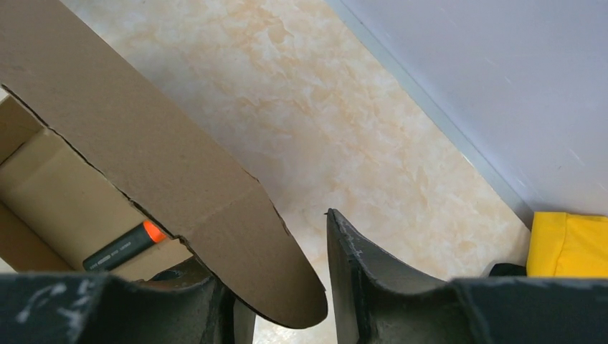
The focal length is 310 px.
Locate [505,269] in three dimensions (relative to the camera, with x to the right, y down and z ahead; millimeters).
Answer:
(241, 114, 369)

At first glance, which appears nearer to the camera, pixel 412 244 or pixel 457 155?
pixel 412 244

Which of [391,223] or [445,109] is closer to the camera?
[391,223]

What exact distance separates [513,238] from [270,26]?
1.353 feet

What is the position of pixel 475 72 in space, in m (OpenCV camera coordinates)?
(0.189, -0.112, 0.341)

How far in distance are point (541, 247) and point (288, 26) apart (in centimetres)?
41.0

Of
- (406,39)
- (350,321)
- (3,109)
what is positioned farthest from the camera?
(406,39)

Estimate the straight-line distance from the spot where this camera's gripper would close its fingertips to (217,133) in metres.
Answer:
0.252

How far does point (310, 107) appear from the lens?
38.8 cm

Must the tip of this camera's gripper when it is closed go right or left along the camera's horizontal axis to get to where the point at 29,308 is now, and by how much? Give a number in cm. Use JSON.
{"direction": "left", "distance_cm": 2.4}

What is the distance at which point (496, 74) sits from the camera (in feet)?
1.053

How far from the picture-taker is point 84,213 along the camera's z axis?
34.0 centimetres

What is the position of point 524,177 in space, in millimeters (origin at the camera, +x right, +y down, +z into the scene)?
(281, 4, 392)

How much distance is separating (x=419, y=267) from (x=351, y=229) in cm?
29.4

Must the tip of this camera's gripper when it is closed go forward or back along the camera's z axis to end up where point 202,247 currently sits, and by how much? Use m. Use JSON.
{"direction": "back", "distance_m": 0.071}

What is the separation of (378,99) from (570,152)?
209mm

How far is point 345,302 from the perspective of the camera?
94 millimetres

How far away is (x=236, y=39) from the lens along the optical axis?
0.392 m

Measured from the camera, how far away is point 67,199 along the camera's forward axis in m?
0.340

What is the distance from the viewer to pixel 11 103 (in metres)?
0.303

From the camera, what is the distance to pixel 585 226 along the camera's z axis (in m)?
0.345

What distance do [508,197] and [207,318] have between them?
0.445 metres

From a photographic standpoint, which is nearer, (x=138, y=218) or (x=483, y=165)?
(x=138, y=218)

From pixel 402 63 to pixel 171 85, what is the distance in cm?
29.9

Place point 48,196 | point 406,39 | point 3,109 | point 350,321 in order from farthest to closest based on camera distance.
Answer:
point 406,39 > point 48,196 > point 3,109 > point 350,321

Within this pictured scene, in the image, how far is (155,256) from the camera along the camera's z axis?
0.341 m

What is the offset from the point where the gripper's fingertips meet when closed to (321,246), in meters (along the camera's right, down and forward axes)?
(0.024, 0.064, 0.213)
